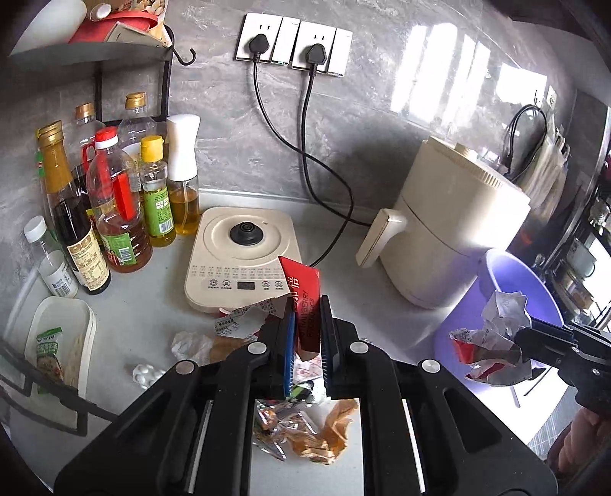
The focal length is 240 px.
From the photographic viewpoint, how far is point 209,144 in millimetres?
363

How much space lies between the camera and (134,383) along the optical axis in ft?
0.59

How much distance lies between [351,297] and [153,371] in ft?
0.97

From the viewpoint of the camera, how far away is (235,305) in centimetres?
27.4

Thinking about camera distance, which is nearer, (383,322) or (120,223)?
(120,223)

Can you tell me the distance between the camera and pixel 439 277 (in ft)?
1.03

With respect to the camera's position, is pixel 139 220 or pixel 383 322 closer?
pixel 139 220

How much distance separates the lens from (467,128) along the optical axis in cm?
37.7

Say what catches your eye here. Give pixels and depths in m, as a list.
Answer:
- wall sockets (294, 46): 0.268 m

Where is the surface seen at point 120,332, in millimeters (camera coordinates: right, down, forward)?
(-239, 114, 219)

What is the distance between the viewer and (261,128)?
0.36 m

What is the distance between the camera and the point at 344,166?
42.6cm

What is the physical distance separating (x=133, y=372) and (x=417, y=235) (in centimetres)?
41.6

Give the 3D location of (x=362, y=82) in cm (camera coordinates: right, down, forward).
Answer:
(9.7, -27.4, 32.1)

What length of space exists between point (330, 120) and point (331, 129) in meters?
0.02

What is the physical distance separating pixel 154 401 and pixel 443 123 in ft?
1.80

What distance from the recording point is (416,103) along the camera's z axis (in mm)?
348

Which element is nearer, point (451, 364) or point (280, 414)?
point (280, 414)
